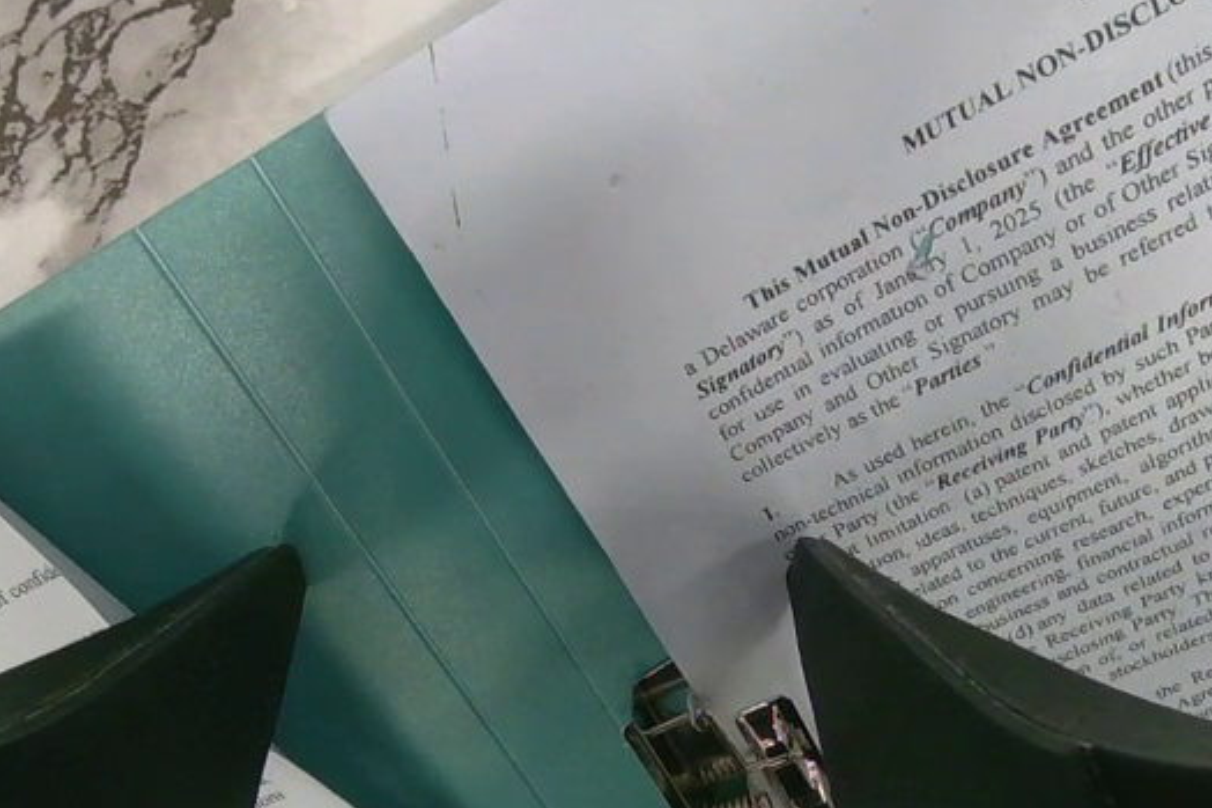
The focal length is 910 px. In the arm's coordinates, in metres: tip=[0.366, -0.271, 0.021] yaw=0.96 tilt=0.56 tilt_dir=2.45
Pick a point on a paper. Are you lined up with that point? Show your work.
Paper: at (877, 218)
Spot straight below the gripper: (550, 551)
Gap right in the image: about 0.050 m
Gap up in the image: about 0.054 m
Image right, in the arm's axes = (cos(yaw), sin(yaw)) = (cos(0.96), sin(0.96)) = (0.574, 0.819)
Image up, in the arm's axes = (-sin(yaw), cos(yaw)) = (-0.819, 0.574)
Move = gap right * image right + gap up * image up = 0.050 * (0.574, 0.819) + 0.054 * (-0.819, 0.574) = (-0.016, 0.072) m
New position = tip + move = (0.366, -0.271) + (-0.016, 0.072) = (0.350, -0.199) m
Distance to move = sqrt((-0.016)^2 + 0.072^2) = 0.074 m
Lined up (within 0.02 m)? 0.074 >= 0.02, so no
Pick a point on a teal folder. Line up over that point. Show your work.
Teal folder: at (250, 373)
Spot straight below the gripper: (550, 551)
Gap right in the image: about -0.047 m
Gap up in the image: about 0.032 m
Image right, in the arm's axes = (cos(yaw), sin(yaw)) = (cos(0.96), sin(0.96)) = (0.574, 0.819)
Image up, in the arm's axes = (-sin(yaw), cos(yaw)) = (-0.819, 0.574)
Move = gap right * image right + gap up * image up = -0.047 * (0.574, 0.819) + 0.032 * (-0.819, 0.574) = (-0.053, -0.020) m
New position = tip + move = (0.366, -0.271) + (-0.053, -0.020) = (0.313, -0.291) m
Distance to move = sqrt((-0.053)^2 + (-0.020)^2) = 0.057 m
Lined up before moving (within 0.02 m)? 0.057 >= 0.02, so no
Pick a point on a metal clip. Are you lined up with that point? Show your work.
Metal clip: at (755, 806)
Spot straight below the gripper: (550, 551)
Gap right in the image: about 0.037 m
Gap up in the image: about -0.053 m
Image right, in the arm's axes = (cos(yaw), sin(yaw)) = (cos(0.96), sin(0.96)) = (0.574, 0.819)
Image up, in the arm's axes = (-sin(yaw), cos(yaw)) = (-0.819, 0.574)
Move = gap right * image right + gap up * image up = 0.037 * (0.574, 0.819) + (-0.053) * (-0.819, 0.574) = (0.065, 0.000) m
New position = tip + move = (0.366, -0.271) + (0.065, 0.000) = (0.431, -0.271) m
Distance to move = sqrt(0.065^2 + 0.000^2) = 0.065 m
Lined up (within 0.02 m)? 0.065 >= 0.02, so no
